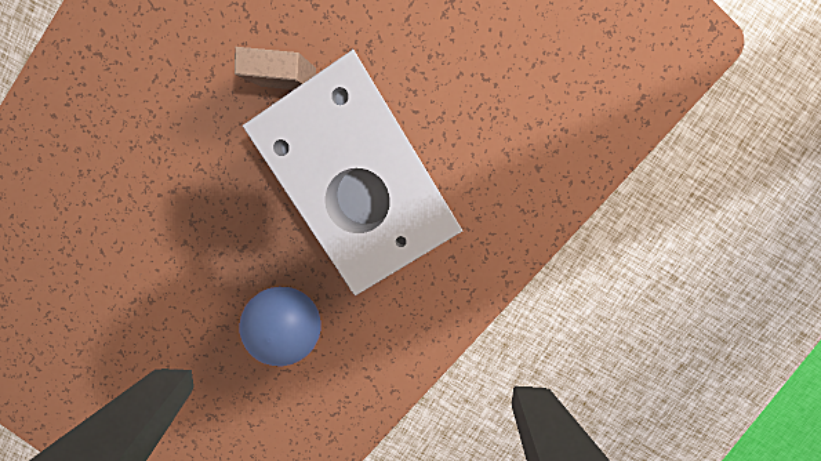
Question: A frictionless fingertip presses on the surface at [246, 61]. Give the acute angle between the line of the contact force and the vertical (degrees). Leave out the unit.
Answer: 0

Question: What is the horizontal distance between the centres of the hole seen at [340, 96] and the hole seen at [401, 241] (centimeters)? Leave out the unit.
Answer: 9.1

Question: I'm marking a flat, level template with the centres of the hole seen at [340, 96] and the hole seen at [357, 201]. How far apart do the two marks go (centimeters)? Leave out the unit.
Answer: 6.1

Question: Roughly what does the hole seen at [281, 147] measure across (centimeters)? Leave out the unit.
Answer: 1.0

